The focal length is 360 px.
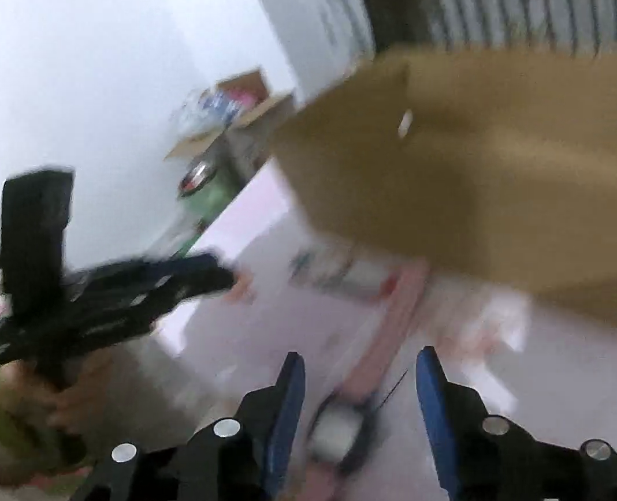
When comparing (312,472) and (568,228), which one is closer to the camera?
(568,228)

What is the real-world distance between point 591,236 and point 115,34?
1744 mm

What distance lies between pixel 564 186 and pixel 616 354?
4.67 inches

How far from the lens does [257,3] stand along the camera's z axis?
1.085 metres

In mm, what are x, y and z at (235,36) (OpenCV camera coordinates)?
(-332, -892, 1271)

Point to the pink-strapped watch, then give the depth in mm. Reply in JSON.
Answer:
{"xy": [339, 430], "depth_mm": 189}

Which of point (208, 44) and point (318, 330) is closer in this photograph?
point (318, 330)

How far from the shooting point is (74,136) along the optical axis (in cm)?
119.9

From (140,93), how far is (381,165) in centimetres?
156.5

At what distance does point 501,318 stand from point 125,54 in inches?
66.58

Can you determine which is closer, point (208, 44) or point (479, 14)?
point (208, 44)

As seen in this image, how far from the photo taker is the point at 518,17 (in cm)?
157.7

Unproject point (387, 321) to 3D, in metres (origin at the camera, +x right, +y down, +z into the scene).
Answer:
(0.055, 0.050, 0.241)

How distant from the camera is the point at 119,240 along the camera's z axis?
146.6 cm

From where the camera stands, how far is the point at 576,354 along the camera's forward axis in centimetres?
15.9

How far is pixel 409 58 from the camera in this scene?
13.87 inches

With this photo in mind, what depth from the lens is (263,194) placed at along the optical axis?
460 mm

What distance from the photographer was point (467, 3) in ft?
5.678
